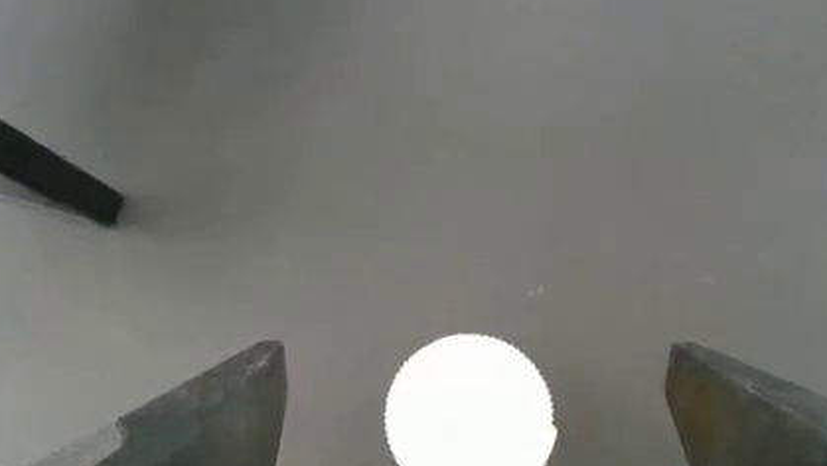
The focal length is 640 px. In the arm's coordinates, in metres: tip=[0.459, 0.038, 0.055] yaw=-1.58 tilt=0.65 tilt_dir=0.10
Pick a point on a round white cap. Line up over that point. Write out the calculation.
Round white cap: pixel (468, 417)
Where the gripper would land: (475, 379)
Error right in the picture ≈ -0.002 m
Error up in the picture ≈ -0.006 m
Picture right, in the arm's axes = (cos(yaw), sin(yaw)) = (cos(-1.58), sin(-1.58)) = (-0.009, -1.000)
Picture up, in the arm's axes = (-sin(yaw), cos(yaw)) = (1.000, -0.009)
Move = error right · picture right + error up · picture up = -0.002 · (-0.009, -1.000) + (-0.006) · (1.000, -0.009) = (-0.006, 0.002) m
Target = tip + move = (0.459, 0.038) + (-0.006, 0.002) = (0.453, 0.040) m
Distance to move = √((-0.006)² + 0.002²) = 0.006 m
Lined up before the move (within 0.02 m)? 0.006 < 0.02, so yes
